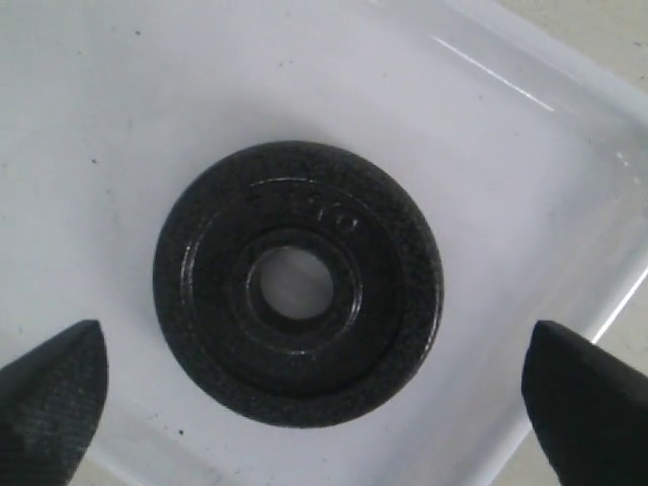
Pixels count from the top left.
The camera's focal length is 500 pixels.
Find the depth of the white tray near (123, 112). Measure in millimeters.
Close to 175mm.
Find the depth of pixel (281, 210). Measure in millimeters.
Close to 156mm.
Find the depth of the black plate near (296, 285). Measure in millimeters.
Close to 170mm.
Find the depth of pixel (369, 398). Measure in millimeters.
Close to 160mm.
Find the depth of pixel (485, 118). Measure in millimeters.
Close to 161mm.
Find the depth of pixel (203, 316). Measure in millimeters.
Close to 164mm.
